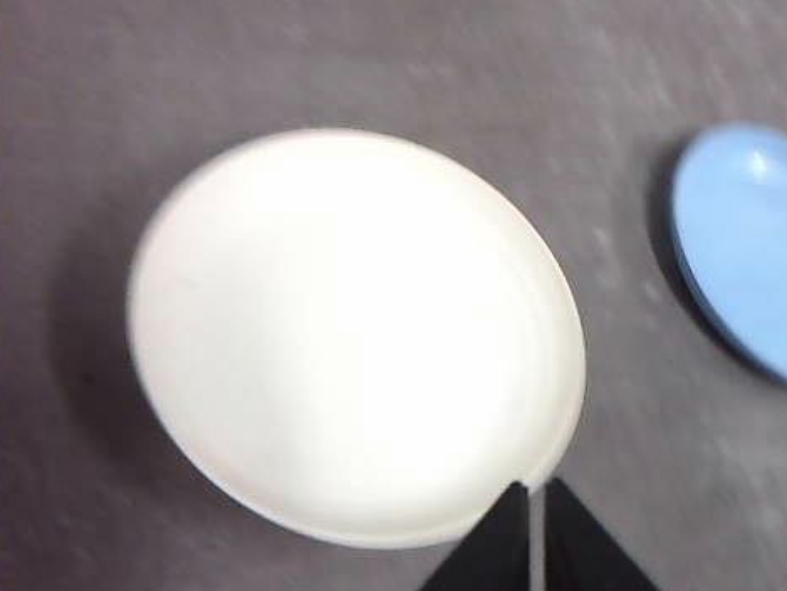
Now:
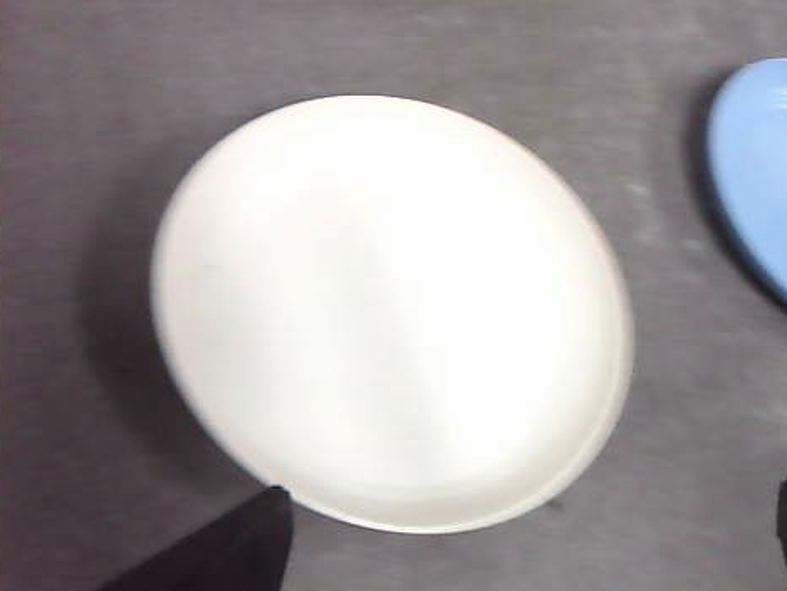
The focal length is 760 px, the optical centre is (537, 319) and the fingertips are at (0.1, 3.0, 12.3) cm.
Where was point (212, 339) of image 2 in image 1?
[182, 352]
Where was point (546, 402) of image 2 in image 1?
[499, 427]
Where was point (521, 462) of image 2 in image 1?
[469, 483]
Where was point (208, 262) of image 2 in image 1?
[185, 279]
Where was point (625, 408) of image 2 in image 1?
[574, 436]
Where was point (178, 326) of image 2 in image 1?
[151, 337]
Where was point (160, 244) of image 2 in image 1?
[138, 258]
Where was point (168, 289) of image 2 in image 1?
[143, 302]
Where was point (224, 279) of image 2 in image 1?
[198, 296]
